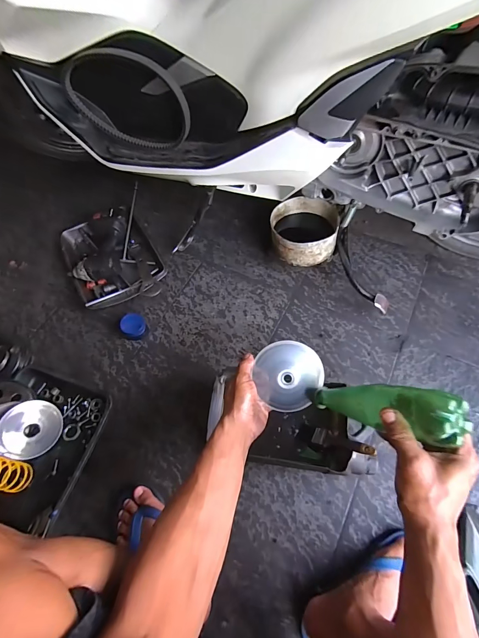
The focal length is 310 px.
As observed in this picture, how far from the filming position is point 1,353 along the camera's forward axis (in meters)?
0.801

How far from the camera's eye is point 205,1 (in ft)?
1.865

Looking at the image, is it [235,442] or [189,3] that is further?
[189,3]

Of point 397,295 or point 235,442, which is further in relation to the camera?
point 397,295

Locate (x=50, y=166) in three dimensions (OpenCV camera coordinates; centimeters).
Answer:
(-63.8, -51.6, 104.4)

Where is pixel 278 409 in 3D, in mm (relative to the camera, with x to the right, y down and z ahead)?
(67, 158, 536)

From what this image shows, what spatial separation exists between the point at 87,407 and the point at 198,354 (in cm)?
28.4

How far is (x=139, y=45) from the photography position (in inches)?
25.85

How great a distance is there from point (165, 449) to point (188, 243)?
1.847 ft

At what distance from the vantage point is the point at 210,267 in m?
0.916

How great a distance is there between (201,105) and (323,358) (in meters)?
0.647

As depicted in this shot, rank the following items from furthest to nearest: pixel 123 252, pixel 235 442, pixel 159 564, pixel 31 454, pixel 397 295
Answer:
1. pixel 123 252
2. pixel 397 295
3. pixel 31 454
4. pixel 235 442
5. pixel 159 564

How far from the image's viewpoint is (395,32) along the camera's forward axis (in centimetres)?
40.8

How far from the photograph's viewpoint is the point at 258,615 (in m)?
0.542

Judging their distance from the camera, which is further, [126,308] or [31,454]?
[126,308]

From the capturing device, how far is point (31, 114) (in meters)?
0.963

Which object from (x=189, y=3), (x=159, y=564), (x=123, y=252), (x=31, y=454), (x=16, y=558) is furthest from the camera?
(x=123, y=252)

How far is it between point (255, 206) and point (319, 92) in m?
0.493

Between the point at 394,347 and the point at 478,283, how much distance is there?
1.035ft

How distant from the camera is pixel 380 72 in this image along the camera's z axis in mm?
440

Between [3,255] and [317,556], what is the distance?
119.2 centimetres

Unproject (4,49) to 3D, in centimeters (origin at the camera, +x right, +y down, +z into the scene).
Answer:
(-52.4, -60.3, 68.9)

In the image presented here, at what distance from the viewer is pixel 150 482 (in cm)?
66.2
